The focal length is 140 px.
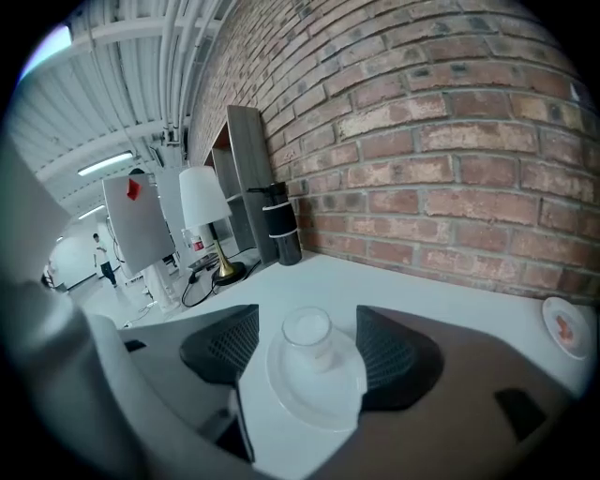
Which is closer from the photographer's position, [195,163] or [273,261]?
[273,261]

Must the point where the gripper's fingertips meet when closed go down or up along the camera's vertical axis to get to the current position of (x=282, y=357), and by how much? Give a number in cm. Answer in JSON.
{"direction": "down", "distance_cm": 12.7}

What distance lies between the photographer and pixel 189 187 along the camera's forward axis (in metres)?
0.34

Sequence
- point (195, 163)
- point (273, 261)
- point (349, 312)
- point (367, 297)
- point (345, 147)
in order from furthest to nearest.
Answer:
point (195, 163) > point (273, 261) > point (345, 147) > point (367, 297) > point (349, 312)

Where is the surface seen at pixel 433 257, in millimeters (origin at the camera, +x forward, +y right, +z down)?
(235, 275, 40)

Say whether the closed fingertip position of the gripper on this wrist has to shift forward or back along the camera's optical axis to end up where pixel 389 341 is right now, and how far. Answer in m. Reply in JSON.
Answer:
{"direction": "back", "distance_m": 0.054}

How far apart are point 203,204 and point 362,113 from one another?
46.3 cm

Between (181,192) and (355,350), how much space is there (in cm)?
57.0

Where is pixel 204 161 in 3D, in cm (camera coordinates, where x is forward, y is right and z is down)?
(68.3, -58.2, -45.6)

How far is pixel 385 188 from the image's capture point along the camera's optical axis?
0.27m

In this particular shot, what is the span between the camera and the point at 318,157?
355mm

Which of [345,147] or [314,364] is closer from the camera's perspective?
[314,364]

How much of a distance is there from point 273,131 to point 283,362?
0.63 m

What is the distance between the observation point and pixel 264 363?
172 millimetres

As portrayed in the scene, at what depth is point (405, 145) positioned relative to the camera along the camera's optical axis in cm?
20.5

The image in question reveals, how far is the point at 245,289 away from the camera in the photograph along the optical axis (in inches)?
14.45

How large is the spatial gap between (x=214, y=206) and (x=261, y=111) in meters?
0.42

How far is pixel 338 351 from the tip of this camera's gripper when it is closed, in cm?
14.0

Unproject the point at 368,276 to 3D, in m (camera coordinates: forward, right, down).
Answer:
(0.323, 0.162, 0.093)

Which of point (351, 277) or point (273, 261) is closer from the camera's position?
point (351, 277)

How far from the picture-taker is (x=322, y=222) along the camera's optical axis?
432mm

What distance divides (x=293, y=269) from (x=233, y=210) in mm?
459

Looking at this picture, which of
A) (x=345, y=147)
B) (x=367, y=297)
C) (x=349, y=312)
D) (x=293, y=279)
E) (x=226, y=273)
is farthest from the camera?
(x=226, y=273)

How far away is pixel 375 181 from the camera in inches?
10.89

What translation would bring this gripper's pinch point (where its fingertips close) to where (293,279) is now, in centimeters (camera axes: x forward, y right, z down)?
(26.7, -1.7, 5.9)

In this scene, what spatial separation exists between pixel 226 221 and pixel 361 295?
122.8 centimetres

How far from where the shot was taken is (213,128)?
2.771ft
